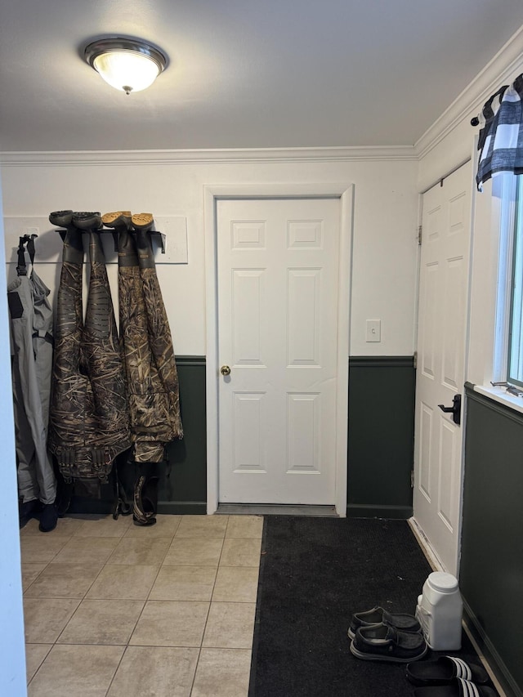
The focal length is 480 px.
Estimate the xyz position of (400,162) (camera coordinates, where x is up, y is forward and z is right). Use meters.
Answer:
(1.09, 2.81, 0.81)

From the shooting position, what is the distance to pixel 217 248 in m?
2.96

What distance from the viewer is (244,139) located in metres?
2.65

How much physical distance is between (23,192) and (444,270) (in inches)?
97.9

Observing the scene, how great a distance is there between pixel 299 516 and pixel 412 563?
0.75 m

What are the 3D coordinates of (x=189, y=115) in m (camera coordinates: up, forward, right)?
(1.10, 2.28, -0.34)

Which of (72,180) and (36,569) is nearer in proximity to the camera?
(36,569)

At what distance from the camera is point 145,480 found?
2.94 m

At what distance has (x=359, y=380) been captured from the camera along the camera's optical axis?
2941mm

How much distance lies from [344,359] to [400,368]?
1.13 ft

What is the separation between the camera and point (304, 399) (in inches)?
120

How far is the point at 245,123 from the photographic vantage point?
2.40m

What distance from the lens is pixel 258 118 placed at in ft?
7.64

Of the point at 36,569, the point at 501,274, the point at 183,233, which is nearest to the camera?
the point at 501,274

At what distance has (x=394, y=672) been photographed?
1.79 metres

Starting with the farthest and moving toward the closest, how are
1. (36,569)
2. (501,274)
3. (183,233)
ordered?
1. (183,233)
2. (36,569)
3. (501,274)

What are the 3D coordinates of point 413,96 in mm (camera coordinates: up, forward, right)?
(1084, 2070, 651)

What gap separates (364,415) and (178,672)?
1.70 m

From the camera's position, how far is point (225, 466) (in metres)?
3.11

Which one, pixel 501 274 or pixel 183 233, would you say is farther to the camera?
pixel 183 233

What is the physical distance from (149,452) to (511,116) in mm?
2400

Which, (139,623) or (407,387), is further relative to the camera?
(407,387)

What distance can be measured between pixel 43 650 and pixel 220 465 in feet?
4.63
